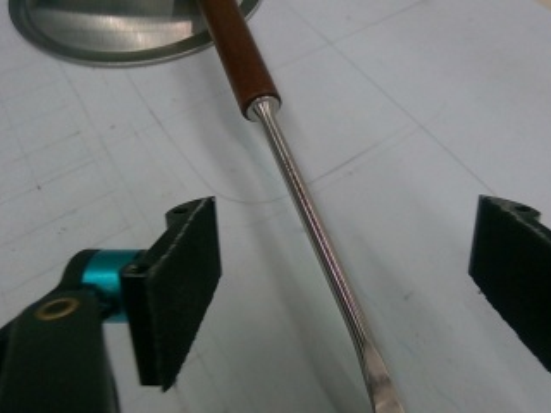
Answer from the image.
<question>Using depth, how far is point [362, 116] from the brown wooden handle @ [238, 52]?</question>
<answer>It comes to 6 centimeters.</answer>
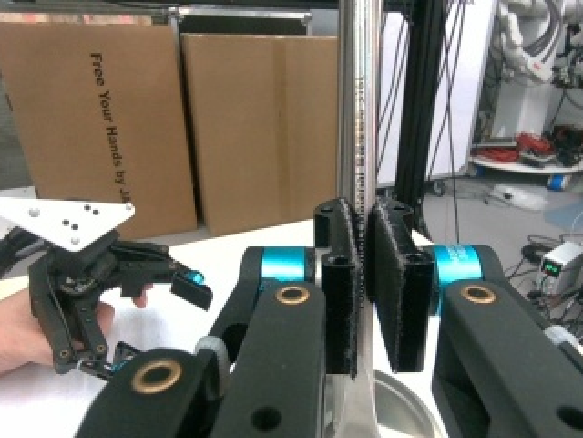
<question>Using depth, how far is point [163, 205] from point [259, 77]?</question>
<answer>It comes to 74 centimeters.</answer>
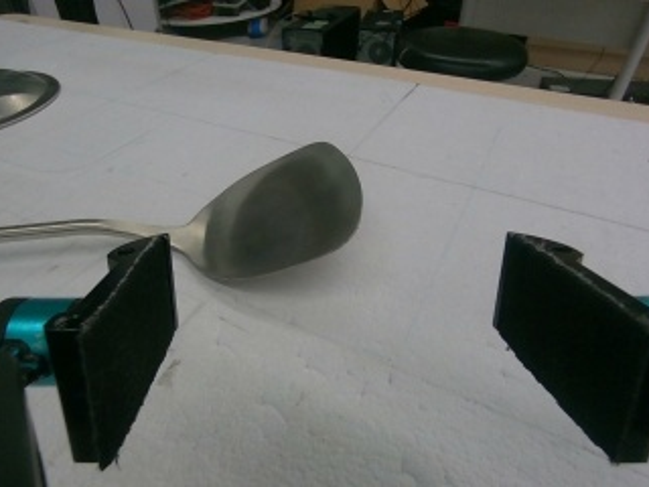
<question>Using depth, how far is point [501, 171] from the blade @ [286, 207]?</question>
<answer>It comes to 14 centimeters.</answer>
